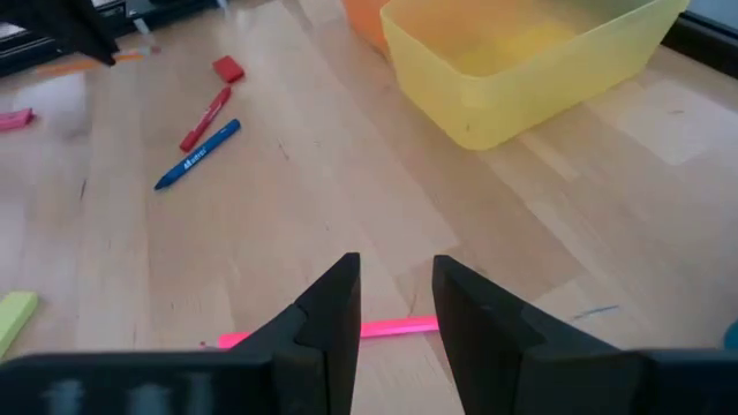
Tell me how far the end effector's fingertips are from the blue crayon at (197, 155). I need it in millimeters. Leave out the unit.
253

